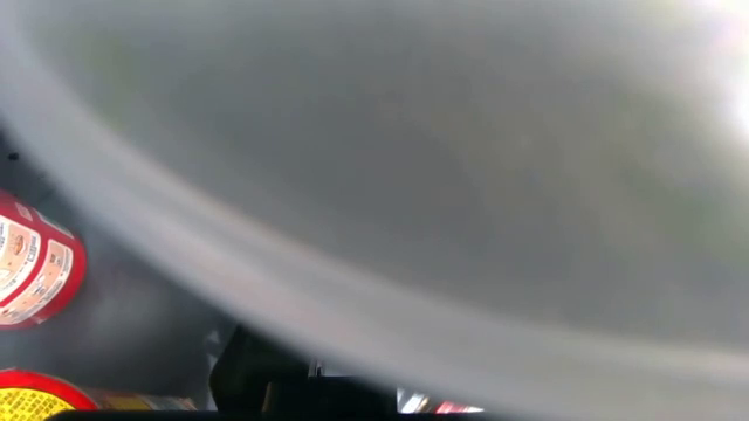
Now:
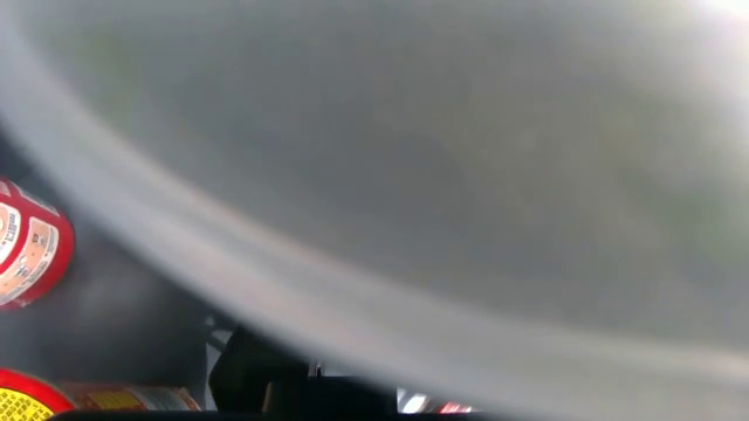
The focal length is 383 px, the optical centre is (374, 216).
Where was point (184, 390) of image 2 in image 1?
[188, 400]
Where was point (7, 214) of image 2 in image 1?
[29, 237]
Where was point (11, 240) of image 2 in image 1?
[31, 260]
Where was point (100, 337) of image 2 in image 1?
[110, 351]
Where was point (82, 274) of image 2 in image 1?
[94, 292]
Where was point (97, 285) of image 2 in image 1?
[108, 303]
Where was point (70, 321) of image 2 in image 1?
[83, 336]
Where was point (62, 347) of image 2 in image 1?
[75, 362]
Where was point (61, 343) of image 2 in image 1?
[74, 357]
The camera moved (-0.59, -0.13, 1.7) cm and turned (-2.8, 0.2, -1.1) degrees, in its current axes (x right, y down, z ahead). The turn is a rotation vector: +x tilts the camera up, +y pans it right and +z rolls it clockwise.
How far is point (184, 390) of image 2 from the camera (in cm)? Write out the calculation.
Match in image 1: (188, 400)
Lens distortion: small
With the camera's turn undone = (188, 400) rotated by (2.8, -0.2, 1.1) degrees = (187, 374)
Parallax in y = 374 - 390 = -16 px
Pixels from centre = 374 - 216 = 158 px
Depth = (focal length * move down - pixels from centre * move ahead) / parallax = (383 * (-0.13) - 158 * 1.7) / (-16) = (-49.79 - 268.6) / (-16) = -318.39 / (-16) = 19.9 cm
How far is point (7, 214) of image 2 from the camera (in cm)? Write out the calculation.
Match in image 1: (29, 237)
Lens distortion: small
With the camera's turn undone = (29, 237) rotated by (2.8, -0.2, 1.1) degrees = (27, 212)
Parallax in x = 27 - 7 = 20 px
Pixels from centre = 27 - 374 = -347 px
Depth = (focal length * move right - pixels from centre * move ahead) / parallax = (383 * (-0.59) - (-347) * 1.7) / 20 = (-225.97 - (-589.9)) / 20 = 363.93 / 20 = 18.2 cm
